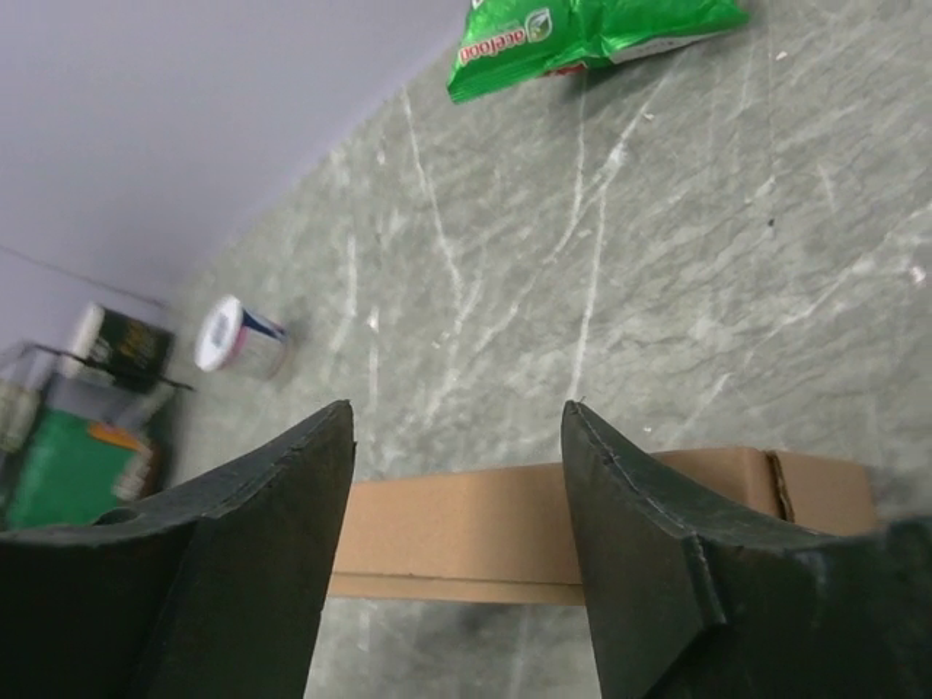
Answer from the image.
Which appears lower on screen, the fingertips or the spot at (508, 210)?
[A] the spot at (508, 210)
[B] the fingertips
[B]

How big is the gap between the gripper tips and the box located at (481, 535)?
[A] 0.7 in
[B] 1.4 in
[B]

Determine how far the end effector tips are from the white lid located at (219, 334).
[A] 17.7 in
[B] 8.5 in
[A]

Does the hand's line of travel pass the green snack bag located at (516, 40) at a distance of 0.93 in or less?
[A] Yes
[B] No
[B]

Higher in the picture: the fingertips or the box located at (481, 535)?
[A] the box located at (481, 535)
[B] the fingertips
[B]

